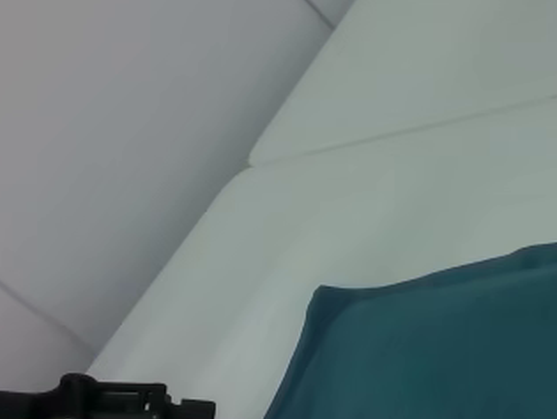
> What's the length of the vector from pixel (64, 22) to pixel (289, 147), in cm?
About 22.6 cm.
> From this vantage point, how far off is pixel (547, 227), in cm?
About 54.6 cm.
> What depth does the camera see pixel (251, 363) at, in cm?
About 69.2 cm.
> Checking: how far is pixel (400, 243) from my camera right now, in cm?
About 65.3 cm.
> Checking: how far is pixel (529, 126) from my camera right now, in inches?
About 24.9 in.
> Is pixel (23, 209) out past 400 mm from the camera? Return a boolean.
True
